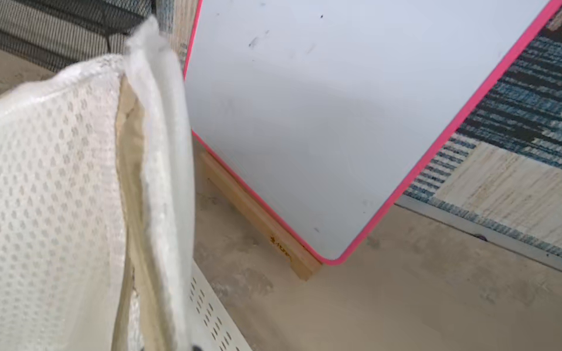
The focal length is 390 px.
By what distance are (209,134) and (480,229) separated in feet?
1.29

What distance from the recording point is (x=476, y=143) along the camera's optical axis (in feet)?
1.90

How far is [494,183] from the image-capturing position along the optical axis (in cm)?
61.5

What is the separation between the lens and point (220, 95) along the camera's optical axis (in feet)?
1.55

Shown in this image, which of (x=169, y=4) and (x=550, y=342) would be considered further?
(x=550, y=342)

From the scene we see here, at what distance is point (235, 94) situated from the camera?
45.8 centimetres

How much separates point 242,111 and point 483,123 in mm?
293

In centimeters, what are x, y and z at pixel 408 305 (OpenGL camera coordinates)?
(14.0, -14.1, -54.3)

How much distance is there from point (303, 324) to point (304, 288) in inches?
1.62

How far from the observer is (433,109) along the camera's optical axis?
1.141ft

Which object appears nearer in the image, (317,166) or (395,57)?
(395,57)

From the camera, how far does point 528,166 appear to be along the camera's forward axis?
58.5cm

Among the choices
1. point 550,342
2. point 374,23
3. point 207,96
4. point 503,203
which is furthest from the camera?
point 503,203

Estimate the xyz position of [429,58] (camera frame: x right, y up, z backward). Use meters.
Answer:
(0.105, 0.083, -0.334)

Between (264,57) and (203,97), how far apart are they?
0.11 meters

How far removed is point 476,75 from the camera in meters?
0.32

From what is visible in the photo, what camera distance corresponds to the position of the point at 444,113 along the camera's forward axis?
34.4 centimetres

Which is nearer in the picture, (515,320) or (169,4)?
(169,4)

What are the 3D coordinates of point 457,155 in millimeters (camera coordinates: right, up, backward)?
(216, 27, -599)

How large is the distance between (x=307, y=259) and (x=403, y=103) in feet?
0.65

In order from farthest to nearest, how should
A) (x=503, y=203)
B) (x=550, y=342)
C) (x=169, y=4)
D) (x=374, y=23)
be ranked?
(x=503, y=203) → (x=550, y=342) → (x=169, y=4) → (x=374, y=23)

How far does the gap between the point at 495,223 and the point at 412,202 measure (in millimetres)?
107

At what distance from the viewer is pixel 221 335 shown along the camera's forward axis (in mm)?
404
